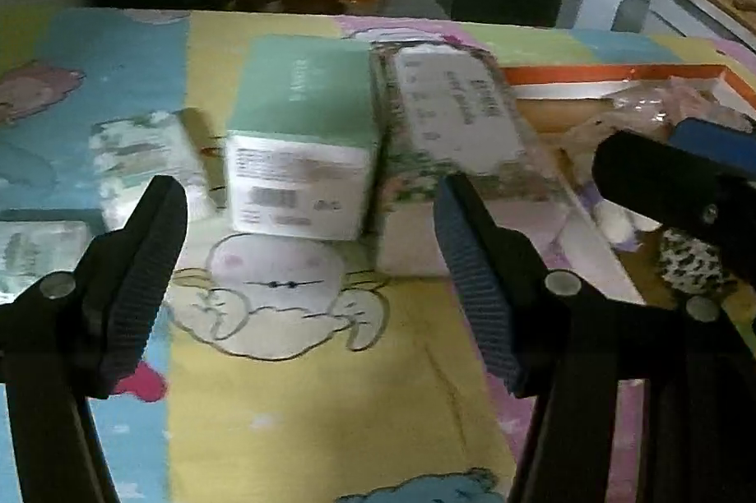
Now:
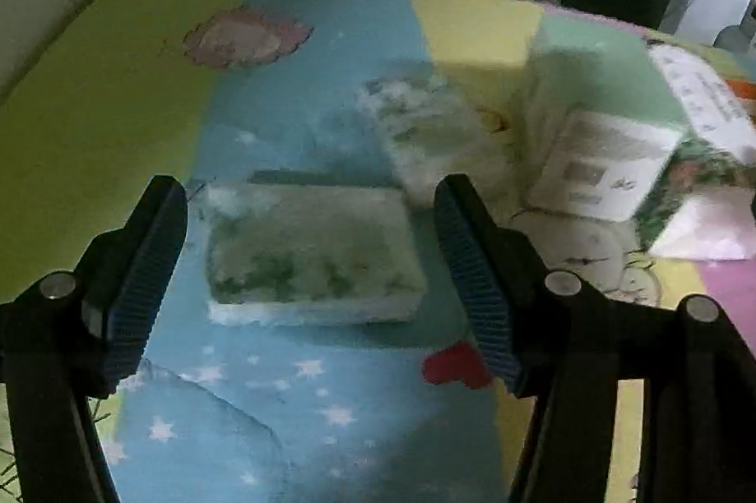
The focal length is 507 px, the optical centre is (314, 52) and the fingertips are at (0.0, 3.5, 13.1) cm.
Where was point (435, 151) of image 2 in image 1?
[133, 183]
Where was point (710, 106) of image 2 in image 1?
[450, 109]
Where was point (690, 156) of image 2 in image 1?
[397, 171]
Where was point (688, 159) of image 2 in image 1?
[394, 174]
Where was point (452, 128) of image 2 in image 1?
[157, 160]
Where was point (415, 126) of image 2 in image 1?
[121, 162]
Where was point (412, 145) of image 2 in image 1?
[113, 179]
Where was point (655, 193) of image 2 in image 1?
[368, 211]
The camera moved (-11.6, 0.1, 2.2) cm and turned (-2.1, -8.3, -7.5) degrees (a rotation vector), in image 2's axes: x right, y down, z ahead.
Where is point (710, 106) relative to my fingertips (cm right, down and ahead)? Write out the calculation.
Same point in image 1: (450, 109)
Lens distortion: too large to triangulate
Depth ≈ 21.0 cm
Right of the camera ≈ 21.3 cm
Down from the camera ≈ 2.9 cm
Offset = (right, down, depth) − fingertips = (21.3, 2.9, 21.0) − (0.0, 3.5, 13.1) = (21.3, -0.6, 7.9) cm
If I closed now, would that point be between the fingertips? no
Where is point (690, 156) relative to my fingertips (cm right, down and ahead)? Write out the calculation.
Same point in image 1: (397, 171)
Lens distortion: too large to triangulate
Depth ≈ 18.4 cm
Right of the camera ≈ 17.5 cm
Down from the camera ≈ 4.9 cm
Offset = (right, down, depth) − fingertips = (17.5, 4.9, 18.4) − (0.0, 3.5, 13.1) = (17.5, 1.4, 5.3) cm
If I closed now, would that point be between the fingertips? no
